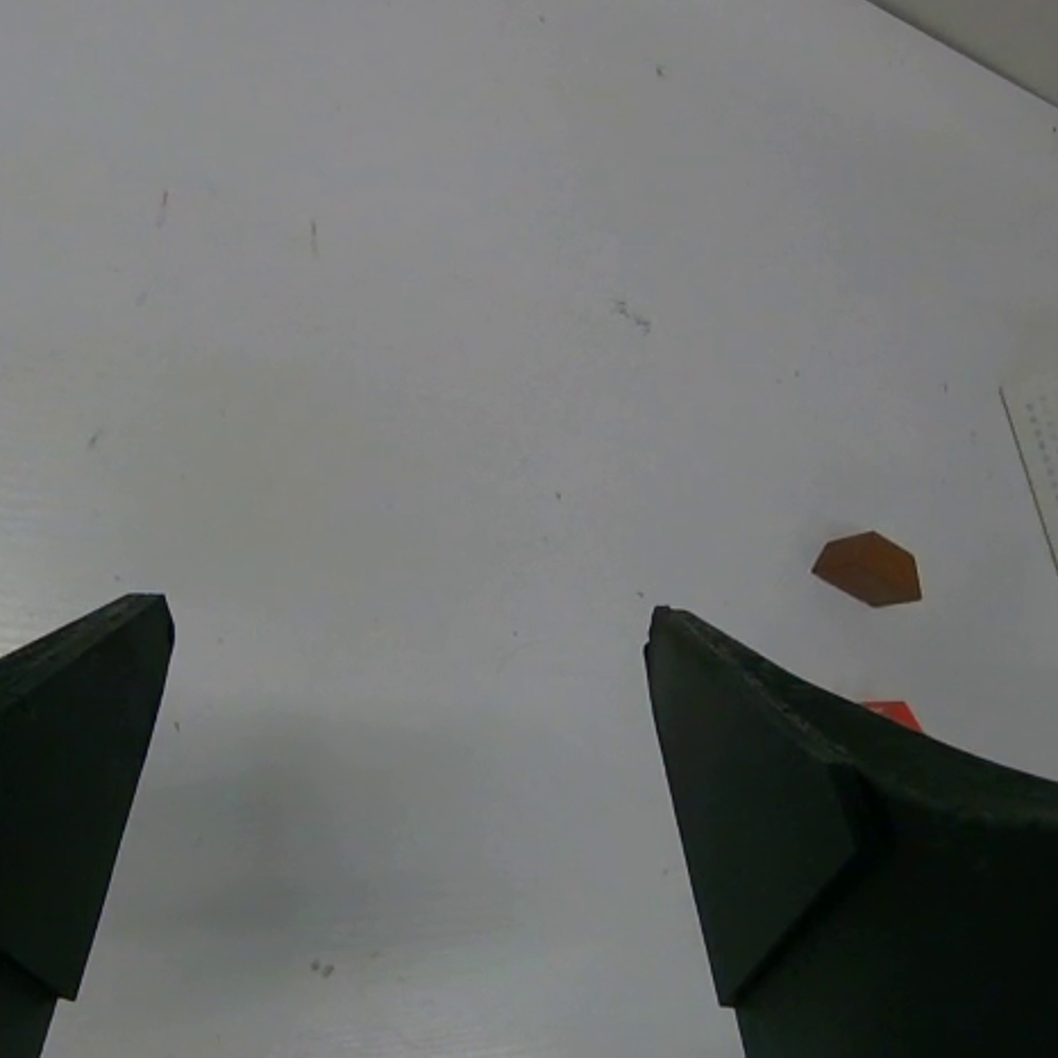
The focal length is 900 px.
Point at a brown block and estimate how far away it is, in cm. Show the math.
Position in the image: (870, 568)
Opposite edges: (826, 545), (920, 592)
Size in pixels = √((920 - 826)² + (592 - 545)²) = 105 px
True size ≈ 5.5 cm
Distance from the camera = focal length × true size / size in pixels = 900 × 5.5 / 105 = 47.1 cm
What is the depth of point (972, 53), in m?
0.71
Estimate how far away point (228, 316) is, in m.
0.36
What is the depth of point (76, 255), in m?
0.34
